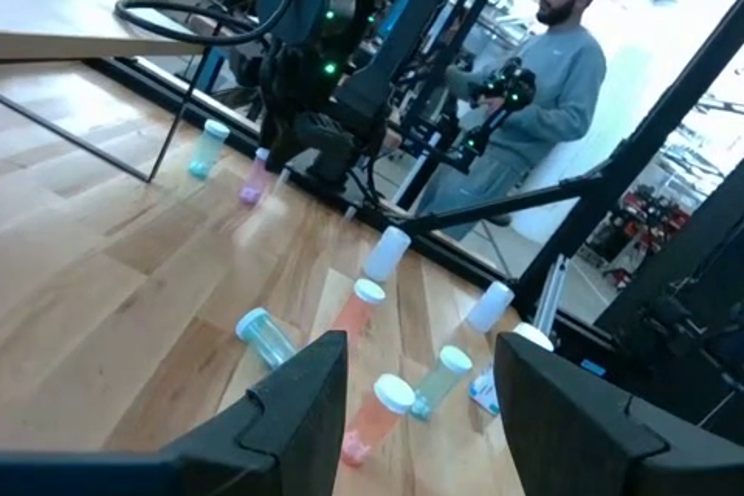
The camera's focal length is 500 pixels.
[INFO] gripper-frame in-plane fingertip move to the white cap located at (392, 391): left 0.6 centimeters, then down 12.2 centimeters
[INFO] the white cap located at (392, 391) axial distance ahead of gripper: 17.1 centimeters
